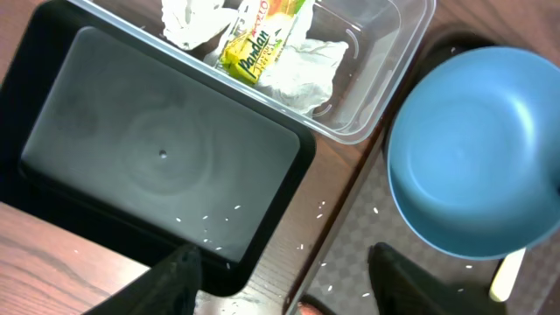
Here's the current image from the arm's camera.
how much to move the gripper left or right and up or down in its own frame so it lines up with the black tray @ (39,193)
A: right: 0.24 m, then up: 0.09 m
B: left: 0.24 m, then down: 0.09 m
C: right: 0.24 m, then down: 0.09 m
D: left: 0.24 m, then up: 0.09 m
B
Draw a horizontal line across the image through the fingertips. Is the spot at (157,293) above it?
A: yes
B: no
B
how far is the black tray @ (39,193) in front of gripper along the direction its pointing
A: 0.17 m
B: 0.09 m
A
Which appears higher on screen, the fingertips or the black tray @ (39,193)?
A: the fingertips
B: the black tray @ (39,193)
B
